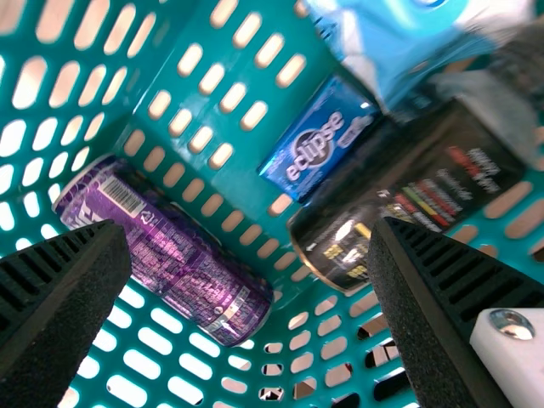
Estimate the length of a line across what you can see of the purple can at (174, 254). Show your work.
Actual size ≈ 15.1 cm
Edge pixels: (75, 177), (263, 323)
Size in pixels = √((263 - 75)² + (323 - 177)²) = 238 px
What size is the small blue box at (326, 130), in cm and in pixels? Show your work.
Actual size ≈ 7.5 cm
Edge pixels: (281, 188), (357, 91)
Size in pixels = √((357 - 281)² + (188 - 91)²) = 123 px
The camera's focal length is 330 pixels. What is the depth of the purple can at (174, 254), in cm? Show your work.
Distance from the camera = focal length × actual size / size in pixels = 330 × 15.1 / 238 = 20.9 cm
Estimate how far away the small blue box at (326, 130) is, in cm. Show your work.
Distance from the camera = focal length × actual size / size in pixels = 330 × 7.5 / 123 = 20.1 cm
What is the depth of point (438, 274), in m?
0.088
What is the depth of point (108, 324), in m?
0.211
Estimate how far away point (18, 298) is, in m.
0.075
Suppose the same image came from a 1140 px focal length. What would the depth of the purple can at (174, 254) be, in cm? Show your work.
Distance from the camera = focal length × actual size / size in pixels = 1140 × 15.1 / 238 = 72.3 cm
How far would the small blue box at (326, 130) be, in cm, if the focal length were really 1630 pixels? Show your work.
Distance from the camera = focal length × actual size / size in pixels = 1630 × 7.5 / 123 = 99.4 cm
